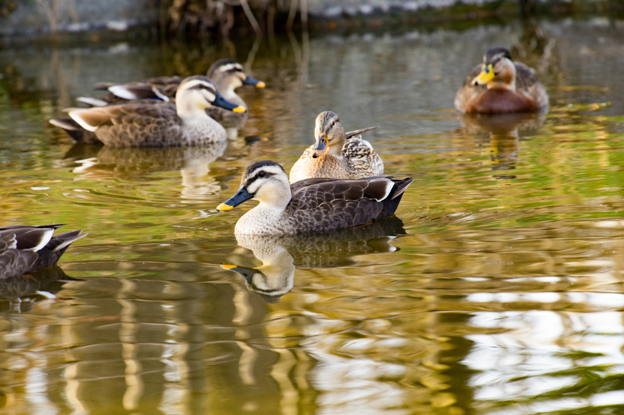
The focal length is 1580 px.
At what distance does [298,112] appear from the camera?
23375 millimetres

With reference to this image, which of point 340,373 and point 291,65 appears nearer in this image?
point 340,373

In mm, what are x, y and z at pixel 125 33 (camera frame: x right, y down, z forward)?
(-5873, -5466, 49652)

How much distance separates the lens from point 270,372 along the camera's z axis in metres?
8.09

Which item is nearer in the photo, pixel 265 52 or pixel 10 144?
pixel 10 144

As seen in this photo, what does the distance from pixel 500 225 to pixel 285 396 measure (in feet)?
16.0

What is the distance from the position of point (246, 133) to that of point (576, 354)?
14022mm

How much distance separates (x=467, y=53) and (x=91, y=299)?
25.2 m

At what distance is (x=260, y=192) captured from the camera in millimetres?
12672

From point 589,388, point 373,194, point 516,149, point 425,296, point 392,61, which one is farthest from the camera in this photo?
point 392,61

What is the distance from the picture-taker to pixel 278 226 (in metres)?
12.7

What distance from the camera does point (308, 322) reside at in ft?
30.3

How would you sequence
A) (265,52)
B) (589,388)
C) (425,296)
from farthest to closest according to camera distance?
(265,52)
(425,296)
(589,388)

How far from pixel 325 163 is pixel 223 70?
11.0 meters

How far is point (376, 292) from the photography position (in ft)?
32.7

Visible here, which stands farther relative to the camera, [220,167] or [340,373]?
[220,167]

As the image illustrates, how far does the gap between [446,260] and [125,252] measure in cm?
252

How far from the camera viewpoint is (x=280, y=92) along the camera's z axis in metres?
27.4

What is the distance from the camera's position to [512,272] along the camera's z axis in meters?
10.3

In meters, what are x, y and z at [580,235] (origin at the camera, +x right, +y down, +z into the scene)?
(1.96, 0.20, 11.51)

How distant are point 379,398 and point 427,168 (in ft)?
28.7

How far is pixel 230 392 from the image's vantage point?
7.79 metres

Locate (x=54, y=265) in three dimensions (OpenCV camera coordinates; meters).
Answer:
(-1.87, 0.42, 11.47)
